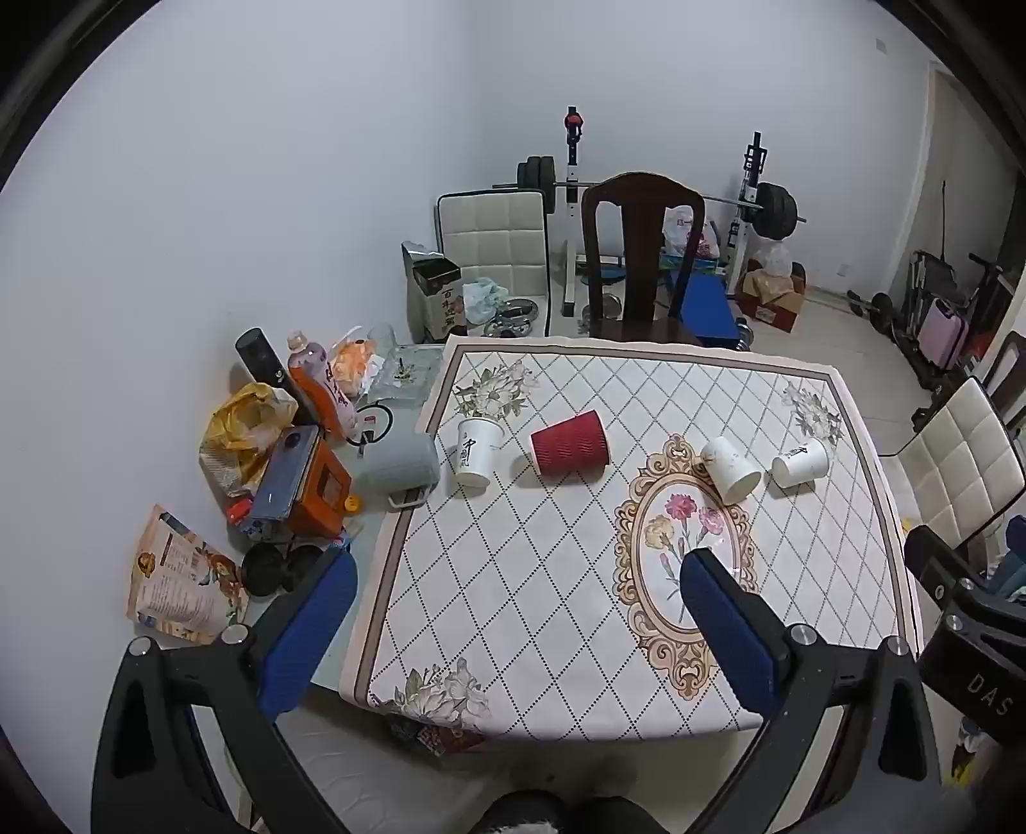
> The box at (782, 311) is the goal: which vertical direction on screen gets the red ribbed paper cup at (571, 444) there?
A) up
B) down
A) up
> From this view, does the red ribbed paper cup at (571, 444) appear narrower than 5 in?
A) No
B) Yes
B) Yes
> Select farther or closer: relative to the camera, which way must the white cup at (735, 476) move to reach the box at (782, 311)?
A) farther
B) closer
A) farther
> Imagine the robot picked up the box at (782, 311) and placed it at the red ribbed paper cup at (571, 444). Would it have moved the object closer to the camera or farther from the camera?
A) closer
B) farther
A) closer
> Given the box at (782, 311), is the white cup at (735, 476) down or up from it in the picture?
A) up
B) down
B) down
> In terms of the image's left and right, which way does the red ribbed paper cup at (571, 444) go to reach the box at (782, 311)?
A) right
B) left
A) right
